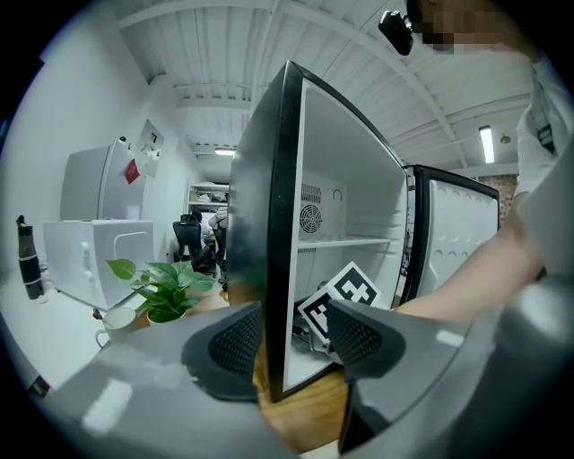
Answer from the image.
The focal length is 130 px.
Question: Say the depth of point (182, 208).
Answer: roughly 260.3 centimeters

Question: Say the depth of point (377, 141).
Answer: roughly 19.9 centimeters

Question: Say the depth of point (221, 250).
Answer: roughly 189.9 centimeters

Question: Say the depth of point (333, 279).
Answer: roughly 15.6 centimeters

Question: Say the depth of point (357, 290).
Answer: roughly 15.5 centimeters

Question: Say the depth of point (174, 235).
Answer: roughly 227.1 centimeters

